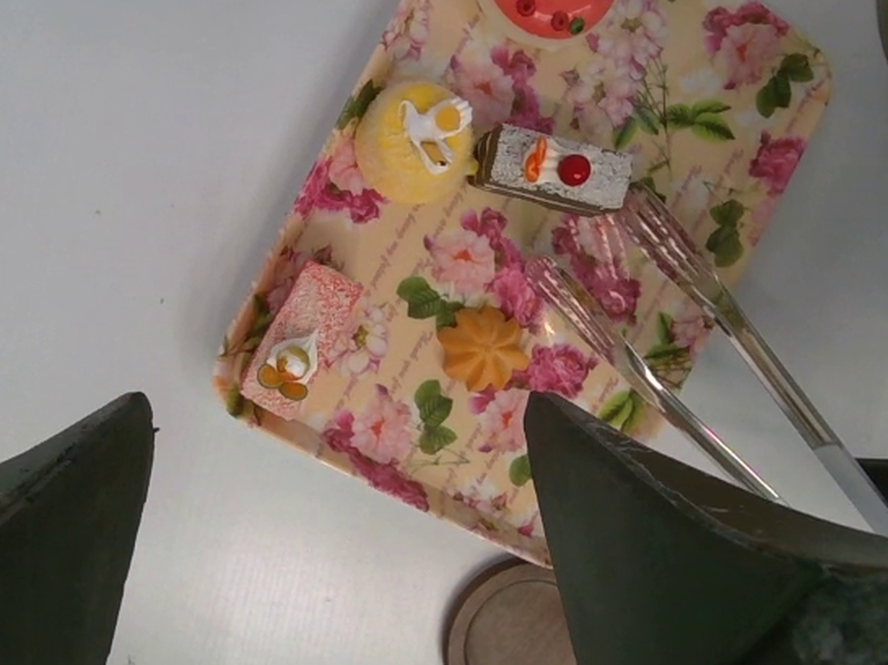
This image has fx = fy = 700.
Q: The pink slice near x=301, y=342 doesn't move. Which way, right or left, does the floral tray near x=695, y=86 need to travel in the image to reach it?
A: left
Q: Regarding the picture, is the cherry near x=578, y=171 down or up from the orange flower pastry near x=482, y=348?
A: up
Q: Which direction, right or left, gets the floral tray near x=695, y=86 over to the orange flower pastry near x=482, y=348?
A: left
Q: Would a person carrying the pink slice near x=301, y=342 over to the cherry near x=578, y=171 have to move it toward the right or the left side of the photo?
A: right
